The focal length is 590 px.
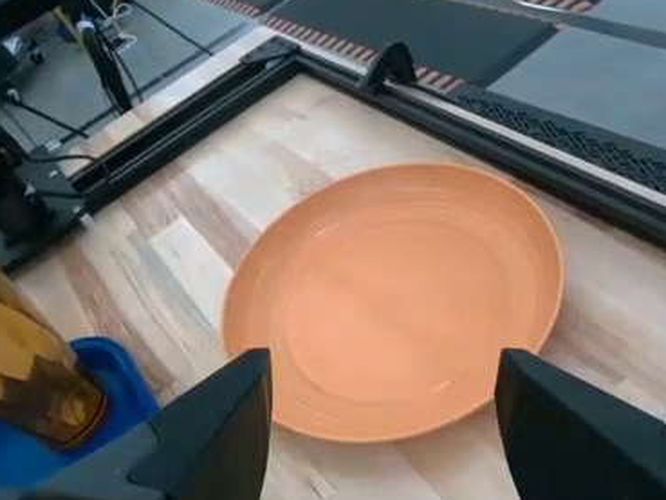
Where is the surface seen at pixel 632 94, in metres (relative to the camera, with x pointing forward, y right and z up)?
(1.911, 0.962, 0.497)

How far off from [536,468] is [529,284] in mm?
336

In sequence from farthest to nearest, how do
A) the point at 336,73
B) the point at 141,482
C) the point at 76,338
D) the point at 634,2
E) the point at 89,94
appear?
the point at 89,94 > the point at 634,2 > the point at 336,73 > the point at 76,338 > the point at 141,482

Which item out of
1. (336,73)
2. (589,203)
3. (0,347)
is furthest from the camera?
(336,73)

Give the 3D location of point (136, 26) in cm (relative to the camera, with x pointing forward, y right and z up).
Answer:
(386.3, -127.1, 144.1)

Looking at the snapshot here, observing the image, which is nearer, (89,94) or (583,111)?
(583,111)

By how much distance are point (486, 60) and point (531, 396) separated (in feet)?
8.12

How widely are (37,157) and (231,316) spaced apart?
0.41 meters

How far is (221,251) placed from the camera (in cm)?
55.5

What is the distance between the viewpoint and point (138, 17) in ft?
13.00

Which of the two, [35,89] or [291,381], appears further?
[35,89]

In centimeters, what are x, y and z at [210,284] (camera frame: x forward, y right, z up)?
(52.9, -11.0, -3.1)

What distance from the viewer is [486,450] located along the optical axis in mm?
349

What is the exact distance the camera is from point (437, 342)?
1.349 feet

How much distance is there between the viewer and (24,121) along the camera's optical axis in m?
3.08

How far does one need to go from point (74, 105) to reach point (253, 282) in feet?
9.65

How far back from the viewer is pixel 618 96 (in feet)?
6.32

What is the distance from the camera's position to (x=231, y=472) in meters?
0.08

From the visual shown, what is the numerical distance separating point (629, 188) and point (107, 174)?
550 millimetres

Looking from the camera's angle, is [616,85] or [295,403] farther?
[616,85]

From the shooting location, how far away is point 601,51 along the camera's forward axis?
214.4 centimetres

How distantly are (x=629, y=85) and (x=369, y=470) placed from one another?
1.97 m

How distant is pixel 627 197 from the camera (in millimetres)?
429
